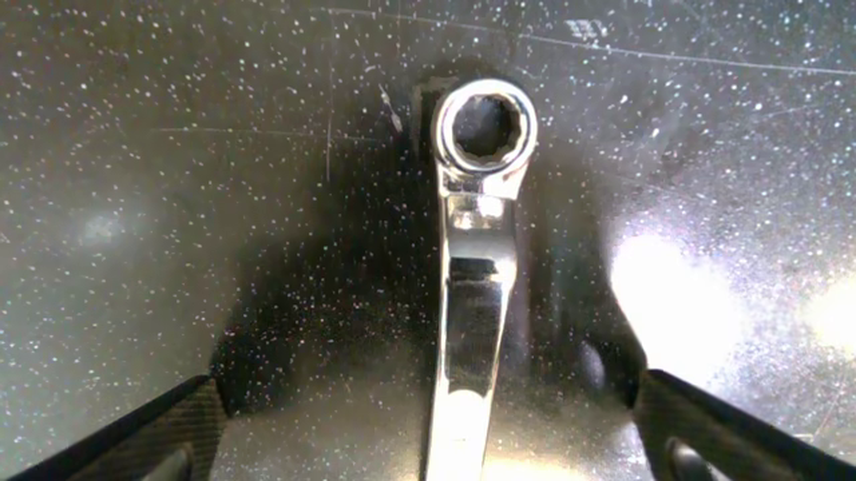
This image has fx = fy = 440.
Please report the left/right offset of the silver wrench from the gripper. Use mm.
11 millimetres right
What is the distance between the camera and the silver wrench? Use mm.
around 84 millimetres
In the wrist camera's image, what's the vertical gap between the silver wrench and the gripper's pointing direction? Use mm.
48 millimetres up
